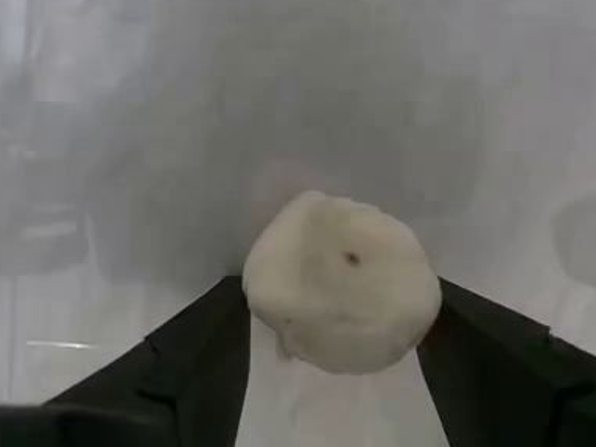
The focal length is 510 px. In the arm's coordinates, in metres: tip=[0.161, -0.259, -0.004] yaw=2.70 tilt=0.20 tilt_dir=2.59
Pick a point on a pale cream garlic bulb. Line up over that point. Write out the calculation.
Pale cream garlic bulb: at (338, 278)
Going straight down, the gripper lands at: (326, 300)
Offset right in the picture ≈ -0.004 m
Offset up in the picture ≈ 0.017 m
Picture right, in the arm's axes = (cos(yaw), sin(yaw)) = (cos(2.70), sin(2.70)) = (-0.904, 0.427)
Picture up, in the arm's axes = (-sin(yaw), cos(yaw)) = (-0.427, -0.904)
Move = offset right × picture right + offset up × picture up = -0.004 × (-0.904, 0.427) + 0.017 × (-0.427, -0.904) = (-0.004, -0.017) m
Target = tip + move = (0.161, -0.259) + (-0.004, -0.017) = (0.157, -0.276) m
Distance to move = √((-0.004)² + (-0.017)²) = 0.017 m
Lined up already (within 0.02 m)? 0.017 < 0.02, so yes
